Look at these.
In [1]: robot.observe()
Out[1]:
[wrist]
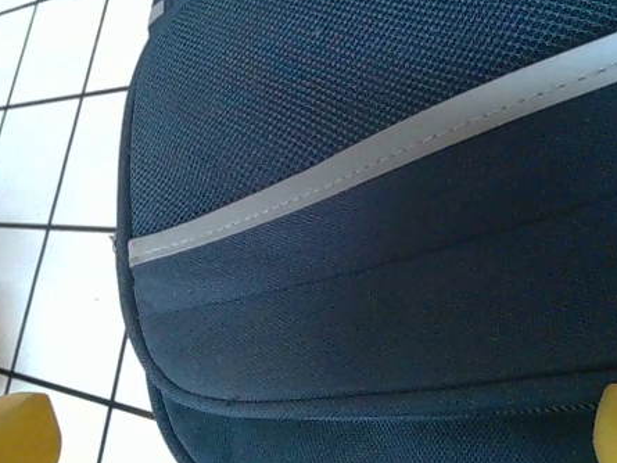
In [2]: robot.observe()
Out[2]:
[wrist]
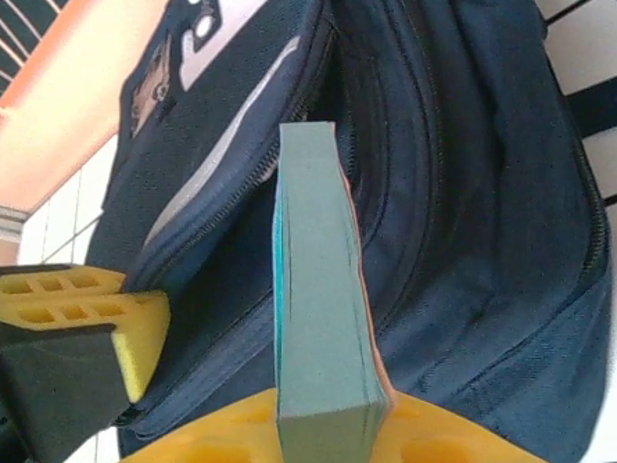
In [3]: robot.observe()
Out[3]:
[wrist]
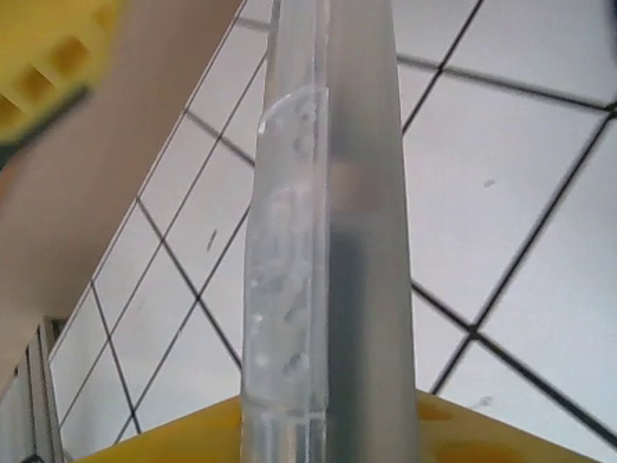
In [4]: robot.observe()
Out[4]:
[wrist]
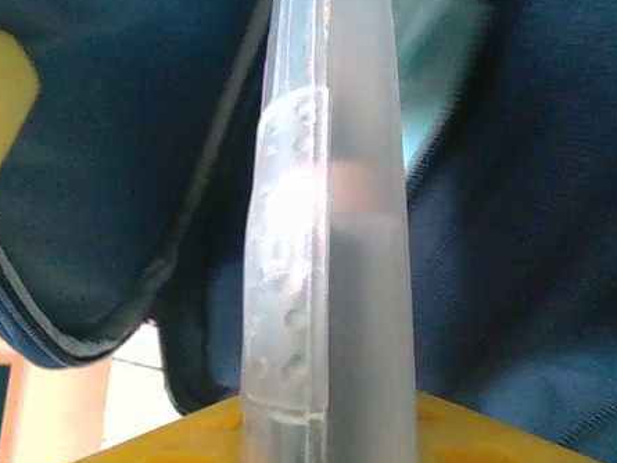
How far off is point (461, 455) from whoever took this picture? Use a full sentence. The distance from the camera to point (461, 455) is 7.0 cm.
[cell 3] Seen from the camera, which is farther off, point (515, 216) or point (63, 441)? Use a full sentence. Ranking point (515, 216) and point (63, 441) by depth, the farther comes out as point (63, 441).
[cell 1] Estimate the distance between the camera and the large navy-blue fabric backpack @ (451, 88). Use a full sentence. By my estimate, the large navy-blue fabric backpack @ (451, 88) is 12.8 cm from the camera.
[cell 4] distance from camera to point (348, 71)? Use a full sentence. The camera is separated from point (348, 71) by 7.5 cm.
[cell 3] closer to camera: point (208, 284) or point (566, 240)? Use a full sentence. Point (208, 284) and point (566, 240) differ in depth, and the closer of them is point (566, 240).
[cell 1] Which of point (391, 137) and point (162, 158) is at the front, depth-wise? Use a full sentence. From the camera's viewpoint, the closer of point (391, 137) and point (162, 158) is point (391, 137).
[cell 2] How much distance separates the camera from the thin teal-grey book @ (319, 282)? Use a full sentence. Seen from the camera, the thin teal-grey book @ (319, 282) lies at a depth of 7.8 cm.
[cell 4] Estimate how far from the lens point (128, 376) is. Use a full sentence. The camera sees point (128, 376) at a depth of 64.6 cm.
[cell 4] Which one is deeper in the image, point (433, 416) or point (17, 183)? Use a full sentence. Ranking point (17, 183) and point (433, 416) by depth, the farther comes out as point (17, 183).
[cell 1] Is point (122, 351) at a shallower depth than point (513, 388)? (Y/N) N.
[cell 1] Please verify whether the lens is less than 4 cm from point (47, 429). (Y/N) N.
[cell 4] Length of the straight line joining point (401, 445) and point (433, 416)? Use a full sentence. In the real scene, point (401, 445) and point (433, 416) are separated by 1.9 cm, point to point.
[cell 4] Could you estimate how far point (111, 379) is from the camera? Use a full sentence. The scene depth at point (111, 379) is 70.6 cm.
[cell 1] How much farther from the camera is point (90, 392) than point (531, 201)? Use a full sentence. Subtracting the depth of point (531, 201) from that of point (90, 392) gives 20.5 cm.
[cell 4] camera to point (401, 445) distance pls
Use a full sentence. The distance between the camera and point (401, 445) comes out to 6.1 cm.
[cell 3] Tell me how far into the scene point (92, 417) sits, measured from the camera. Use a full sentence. The estimated depth of point (92, 417) from the camera is 44.9 cm.
